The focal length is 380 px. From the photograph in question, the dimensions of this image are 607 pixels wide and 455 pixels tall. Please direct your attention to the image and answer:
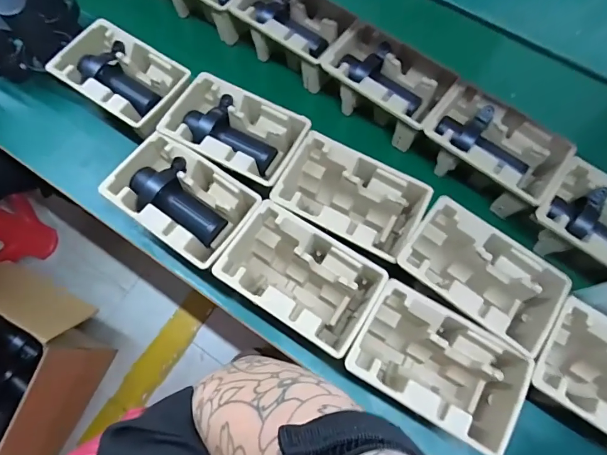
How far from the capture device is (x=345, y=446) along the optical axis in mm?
134

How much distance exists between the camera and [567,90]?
3.311 ft

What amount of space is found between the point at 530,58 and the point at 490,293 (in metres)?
0.814

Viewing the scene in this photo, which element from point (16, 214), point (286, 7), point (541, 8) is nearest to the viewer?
point (286, 7)

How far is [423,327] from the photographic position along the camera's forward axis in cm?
58.3

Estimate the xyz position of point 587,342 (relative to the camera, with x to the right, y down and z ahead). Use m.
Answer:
(0.416, 0.169, 0.555)

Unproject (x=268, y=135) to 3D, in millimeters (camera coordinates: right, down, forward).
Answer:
(-60, -156, 647)

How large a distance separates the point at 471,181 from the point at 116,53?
2.313 feet

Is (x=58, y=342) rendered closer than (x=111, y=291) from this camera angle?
Yes

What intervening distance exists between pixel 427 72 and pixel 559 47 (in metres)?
0.504

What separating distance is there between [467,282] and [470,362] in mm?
140

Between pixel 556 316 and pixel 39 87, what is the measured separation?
1051 millimetres

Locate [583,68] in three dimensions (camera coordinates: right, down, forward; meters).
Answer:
(0.672, -0.381, 0.908)

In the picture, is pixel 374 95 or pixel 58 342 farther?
pixel 58 342

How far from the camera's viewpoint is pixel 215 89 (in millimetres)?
670

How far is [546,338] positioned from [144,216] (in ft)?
1.983

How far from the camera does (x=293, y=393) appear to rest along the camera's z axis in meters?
0.187

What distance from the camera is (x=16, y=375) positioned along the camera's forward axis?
100.7cm

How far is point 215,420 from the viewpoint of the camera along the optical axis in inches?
7.86

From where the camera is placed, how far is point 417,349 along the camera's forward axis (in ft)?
1.940

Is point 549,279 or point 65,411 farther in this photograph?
point 65,411

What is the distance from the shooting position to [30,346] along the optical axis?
39.61 inches

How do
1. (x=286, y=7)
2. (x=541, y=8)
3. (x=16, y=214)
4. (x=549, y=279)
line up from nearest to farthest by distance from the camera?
(x=549, y=279), (x=286, y=7), (x=541, y=8), (x=16, y=214)
